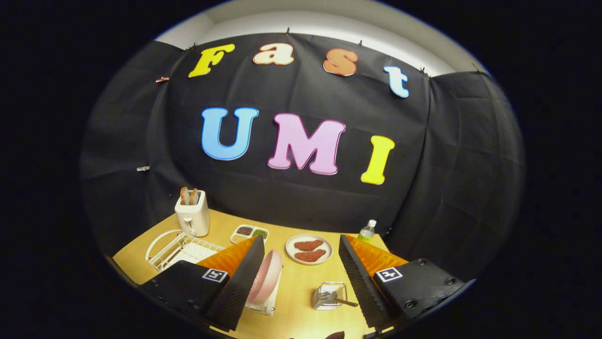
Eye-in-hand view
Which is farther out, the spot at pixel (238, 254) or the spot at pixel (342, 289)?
The spot at pixel (342, 289)
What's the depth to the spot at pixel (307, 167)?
76 cm
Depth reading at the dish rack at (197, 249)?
41 cm
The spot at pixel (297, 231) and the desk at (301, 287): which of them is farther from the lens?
The spot at pixel (297, 231)
